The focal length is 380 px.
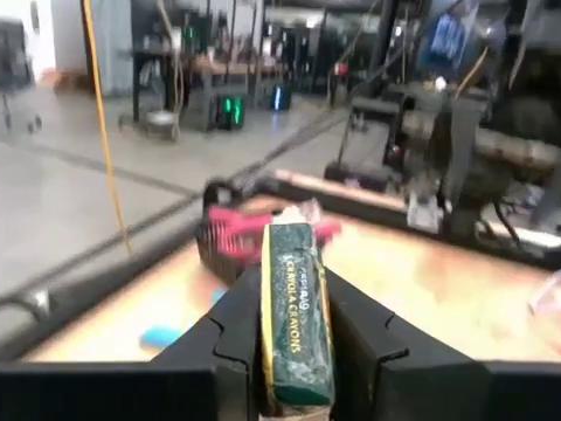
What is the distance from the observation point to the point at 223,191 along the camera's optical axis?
28.13 inches

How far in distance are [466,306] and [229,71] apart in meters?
5.371

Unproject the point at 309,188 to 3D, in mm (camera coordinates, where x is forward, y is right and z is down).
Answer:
(798, 57, -45)

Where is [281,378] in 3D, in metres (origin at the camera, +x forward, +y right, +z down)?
(0.065, 0.000, 0.029)

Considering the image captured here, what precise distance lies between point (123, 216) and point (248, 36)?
390.7cm

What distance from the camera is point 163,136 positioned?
4628 millimetres

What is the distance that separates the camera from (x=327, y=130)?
5439mm

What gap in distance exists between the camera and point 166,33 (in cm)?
465.7

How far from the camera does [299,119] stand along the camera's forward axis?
5.969 meters

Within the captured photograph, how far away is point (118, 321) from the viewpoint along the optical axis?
0.368 metres

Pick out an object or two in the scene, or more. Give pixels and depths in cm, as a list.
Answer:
- Crayola crayon box (292, 316): 7.5 cm

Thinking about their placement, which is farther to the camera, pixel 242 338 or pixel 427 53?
pixel 427 53

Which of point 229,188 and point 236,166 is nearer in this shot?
point 229,188

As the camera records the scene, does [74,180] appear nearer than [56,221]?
No

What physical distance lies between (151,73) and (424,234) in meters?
5.096

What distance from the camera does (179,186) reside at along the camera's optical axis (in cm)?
316.9

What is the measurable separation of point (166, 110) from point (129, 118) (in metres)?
0.517

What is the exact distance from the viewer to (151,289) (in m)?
0.424
